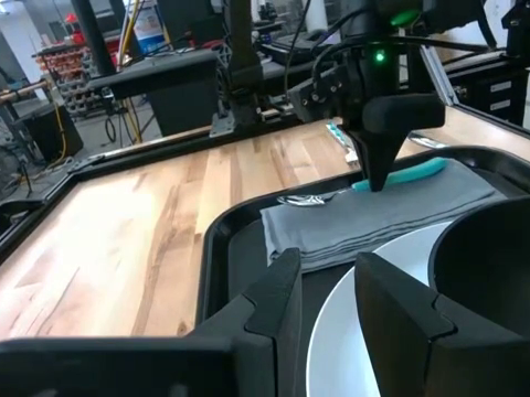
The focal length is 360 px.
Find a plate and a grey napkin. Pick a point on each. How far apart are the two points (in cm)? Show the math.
Plate: pixel (340, 371), depth ≈ 22.0 cm
Grey napkin: pixel (345, 227), depth ≈ 36.5 cm
Difference in the image plane ≈ 8.1 cm
Depth difference = 36.5 - 22.0 = 14.5 cm
Straight-line distance = sqrt(difference in the image plane^2 + depth difference^2) = sqrt(8.1^2 + 14.5^2) = 16.6 cm
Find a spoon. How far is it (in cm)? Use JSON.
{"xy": [431, 167], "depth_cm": 41.7}
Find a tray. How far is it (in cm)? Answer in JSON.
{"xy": [234, 263], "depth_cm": 36.2}
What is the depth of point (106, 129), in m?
3.439
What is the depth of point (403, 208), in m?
0.376
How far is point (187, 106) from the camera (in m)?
2.541
